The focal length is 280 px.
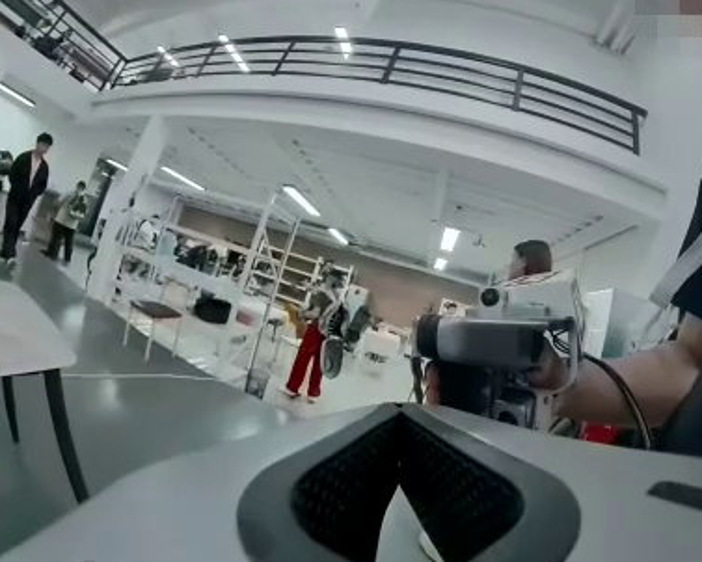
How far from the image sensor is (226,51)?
3.02 m

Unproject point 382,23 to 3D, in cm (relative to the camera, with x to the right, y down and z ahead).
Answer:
(26.5, -300.9, 253.7)

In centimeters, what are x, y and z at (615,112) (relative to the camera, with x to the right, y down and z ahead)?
(252.5, -165.4, 173.7)

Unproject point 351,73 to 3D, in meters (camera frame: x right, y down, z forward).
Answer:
(-0.059, -2.102, 2.452)

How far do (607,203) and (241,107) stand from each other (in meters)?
3.47

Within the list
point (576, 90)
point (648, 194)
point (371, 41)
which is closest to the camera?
point (648, 194)

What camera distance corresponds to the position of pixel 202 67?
3.06 meters

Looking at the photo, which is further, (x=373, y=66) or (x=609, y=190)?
(x=373, y=66)

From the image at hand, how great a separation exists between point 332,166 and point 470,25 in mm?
2482

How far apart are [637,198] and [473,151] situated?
1448 millimetres

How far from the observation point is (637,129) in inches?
64.97

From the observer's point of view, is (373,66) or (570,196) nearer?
(570,196)

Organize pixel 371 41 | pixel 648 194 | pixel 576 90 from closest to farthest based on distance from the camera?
pixel 648 194 < pixel 576 90 < pixel 371 41

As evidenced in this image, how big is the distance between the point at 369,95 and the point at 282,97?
88.9cm

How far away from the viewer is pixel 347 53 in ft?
8.05

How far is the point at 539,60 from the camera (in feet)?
6.72

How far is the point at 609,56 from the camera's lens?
5.960 ft

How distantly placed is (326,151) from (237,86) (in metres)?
1.29

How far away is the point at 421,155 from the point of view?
2.19 meters

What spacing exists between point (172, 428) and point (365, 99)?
2719 millimetres

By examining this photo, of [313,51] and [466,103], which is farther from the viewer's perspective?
[313,51]

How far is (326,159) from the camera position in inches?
138.92

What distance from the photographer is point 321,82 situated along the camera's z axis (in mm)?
2202
